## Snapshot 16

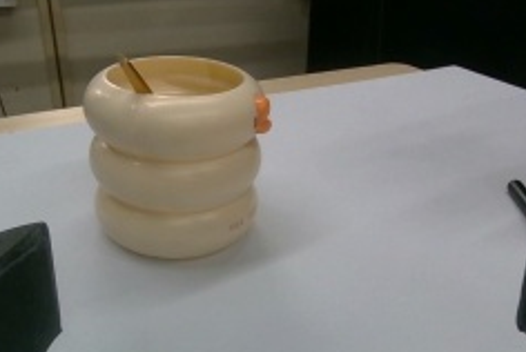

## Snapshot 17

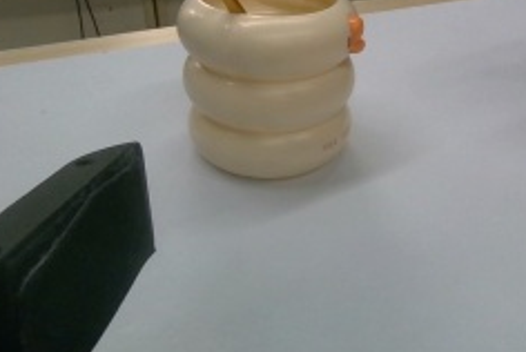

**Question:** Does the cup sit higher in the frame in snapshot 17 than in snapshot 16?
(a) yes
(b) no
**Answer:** a

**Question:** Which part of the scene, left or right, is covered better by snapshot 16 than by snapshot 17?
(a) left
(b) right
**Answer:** b

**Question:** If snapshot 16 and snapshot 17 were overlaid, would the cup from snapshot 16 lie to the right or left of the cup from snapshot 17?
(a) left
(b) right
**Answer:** a

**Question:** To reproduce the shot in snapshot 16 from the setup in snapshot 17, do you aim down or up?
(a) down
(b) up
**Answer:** b

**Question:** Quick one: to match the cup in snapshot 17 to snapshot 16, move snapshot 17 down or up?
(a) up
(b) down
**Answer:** b

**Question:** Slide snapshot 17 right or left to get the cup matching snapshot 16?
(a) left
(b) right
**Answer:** a

